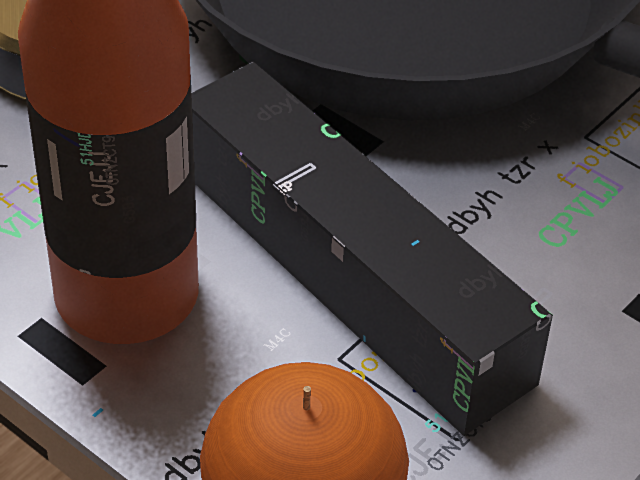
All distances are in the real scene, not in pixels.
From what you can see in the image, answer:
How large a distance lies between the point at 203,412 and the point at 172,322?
4.4 cm

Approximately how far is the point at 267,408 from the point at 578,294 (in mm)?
183

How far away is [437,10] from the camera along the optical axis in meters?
0.802

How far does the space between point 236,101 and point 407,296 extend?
12.8cm

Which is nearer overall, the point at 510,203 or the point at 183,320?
the point at 183,320

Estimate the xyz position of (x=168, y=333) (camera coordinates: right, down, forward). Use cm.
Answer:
(-6.1, 3.8, 66.2)

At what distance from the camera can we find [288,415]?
1.808ft

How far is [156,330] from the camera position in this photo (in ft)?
2.156

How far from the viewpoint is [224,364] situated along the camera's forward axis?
65.2cm

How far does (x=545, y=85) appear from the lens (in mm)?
765

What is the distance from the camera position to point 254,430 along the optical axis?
0.551m

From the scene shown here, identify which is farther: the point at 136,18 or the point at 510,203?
the point at 510,203

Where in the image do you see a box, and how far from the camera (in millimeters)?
(368,249), 636 millimeters

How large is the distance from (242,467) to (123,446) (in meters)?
0.089

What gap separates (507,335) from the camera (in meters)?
0.608

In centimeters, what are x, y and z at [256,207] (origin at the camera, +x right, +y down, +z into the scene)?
(-2.6, -1.4, 68.2)

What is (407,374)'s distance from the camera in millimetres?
643

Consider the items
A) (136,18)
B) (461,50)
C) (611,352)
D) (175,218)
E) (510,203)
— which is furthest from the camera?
(461,50)
